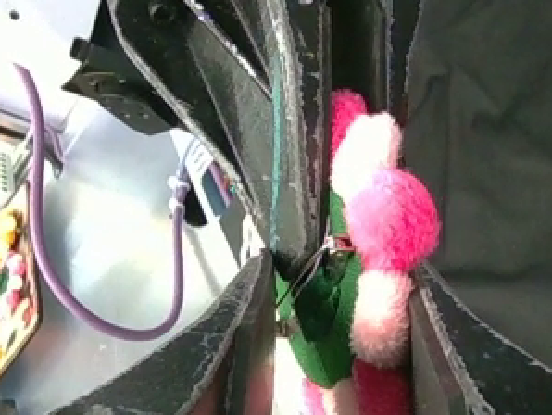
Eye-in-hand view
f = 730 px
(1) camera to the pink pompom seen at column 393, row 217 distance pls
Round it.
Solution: roughly 12cm
